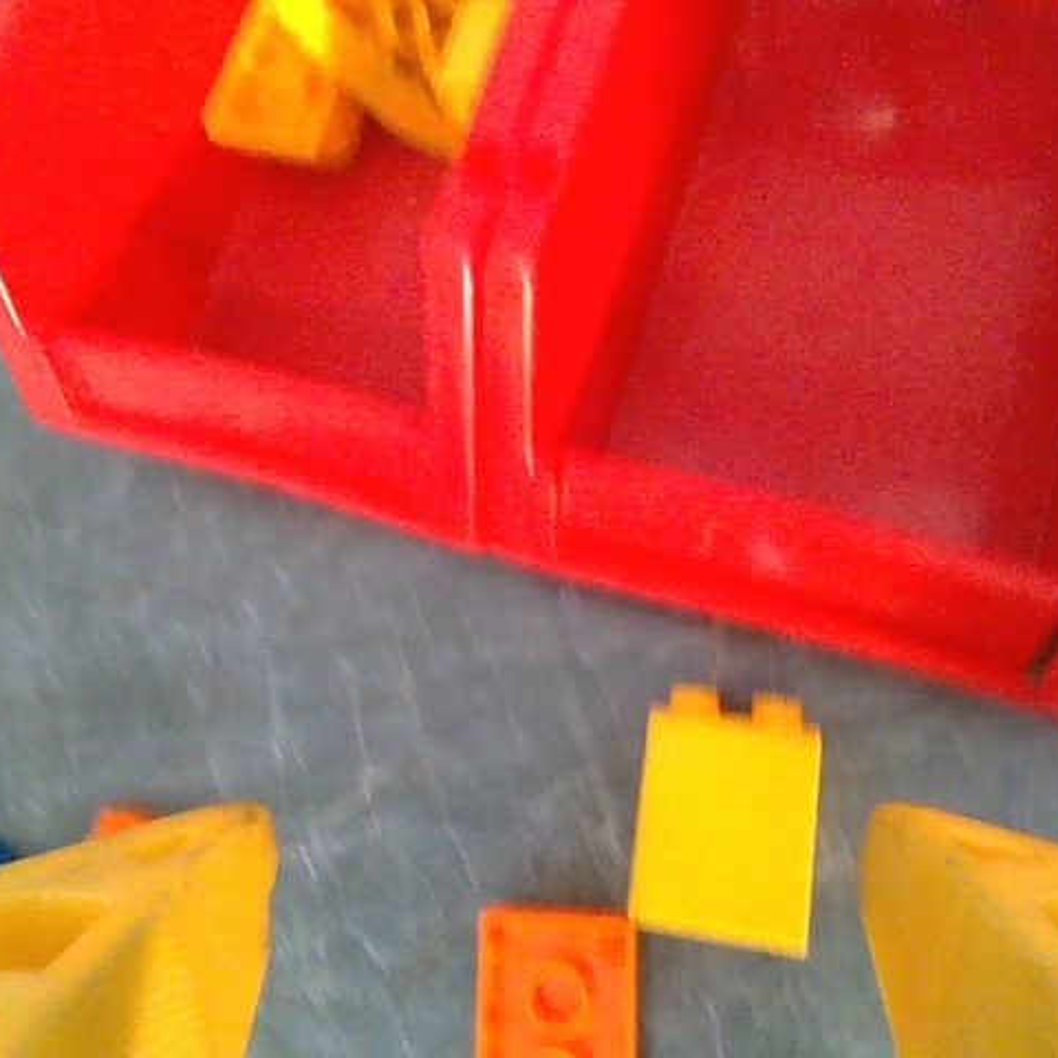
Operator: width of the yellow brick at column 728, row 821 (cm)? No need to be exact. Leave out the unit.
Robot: 3
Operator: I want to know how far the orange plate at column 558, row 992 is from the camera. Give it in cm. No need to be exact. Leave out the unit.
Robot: 18
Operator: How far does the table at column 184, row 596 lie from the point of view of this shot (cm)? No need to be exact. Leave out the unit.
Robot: 22
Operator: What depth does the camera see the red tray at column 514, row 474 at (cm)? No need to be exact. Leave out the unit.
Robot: 16
